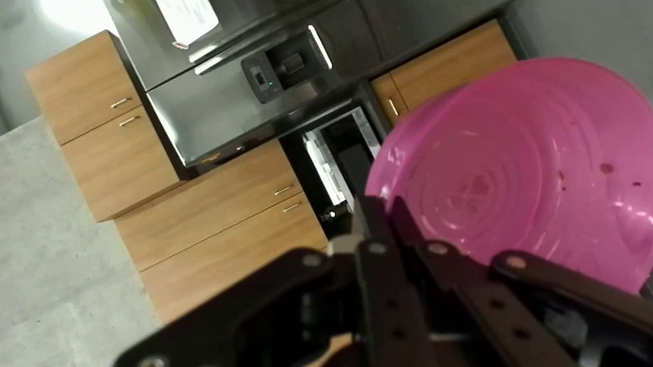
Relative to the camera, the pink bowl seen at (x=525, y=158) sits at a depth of 20 centimeters.
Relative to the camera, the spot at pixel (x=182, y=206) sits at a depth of 247 centimeters.
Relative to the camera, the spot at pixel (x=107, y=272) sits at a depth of 291 centimeters.
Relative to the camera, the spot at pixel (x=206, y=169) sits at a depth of 249 centimeters.
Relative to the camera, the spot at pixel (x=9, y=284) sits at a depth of 291 centimeters.
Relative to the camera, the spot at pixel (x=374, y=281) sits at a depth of 11 centimeters.
